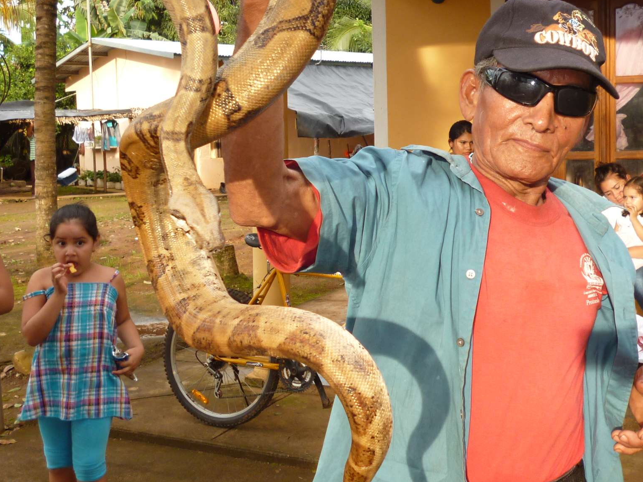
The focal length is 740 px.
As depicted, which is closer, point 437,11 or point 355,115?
point 437,11

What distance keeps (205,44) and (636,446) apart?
148cm

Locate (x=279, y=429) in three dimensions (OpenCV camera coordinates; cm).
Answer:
(-29, 132, 531)

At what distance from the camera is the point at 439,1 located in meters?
7.20

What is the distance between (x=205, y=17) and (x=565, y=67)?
90cm

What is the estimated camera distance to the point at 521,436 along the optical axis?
1.86 metres

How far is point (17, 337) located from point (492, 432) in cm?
728

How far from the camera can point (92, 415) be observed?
3.62 meters

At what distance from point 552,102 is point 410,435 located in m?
0.91

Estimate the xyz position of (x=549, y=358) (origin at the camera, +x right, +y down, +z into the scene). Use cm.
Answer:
(58, 30, 189)

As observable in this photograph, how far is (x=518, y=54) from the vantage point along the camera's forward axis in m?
1.86

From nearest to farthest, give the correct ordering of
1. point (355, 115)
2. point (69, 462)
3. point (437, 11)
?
point (69, 462) < point (437, 11) < point (355, 115)

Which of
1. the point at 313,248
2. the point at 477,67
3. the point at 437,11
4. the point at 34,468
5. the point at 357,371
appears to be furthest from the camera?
the point at 437,11

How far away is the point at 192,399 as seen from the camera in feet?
18.2

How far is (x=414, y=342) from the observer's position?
5.93 feet

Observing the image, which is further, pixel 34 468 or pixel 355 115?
pixel 355 115

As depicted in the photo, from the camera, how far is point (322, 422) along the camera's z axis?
5.39 metres

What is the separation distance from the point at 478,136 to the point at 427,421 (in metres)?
0.79

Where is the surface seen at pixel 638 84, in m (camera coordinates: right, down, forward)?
(2.91, -1.43, 6.62)

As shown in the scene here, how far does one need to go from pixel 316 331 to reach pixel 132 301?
896 centimetres

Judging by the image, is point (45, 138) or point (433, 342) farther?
point (45, 138)

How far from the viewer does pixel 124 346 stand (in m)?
4.06

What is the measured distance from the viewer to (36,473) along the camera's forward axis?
4.83 meters
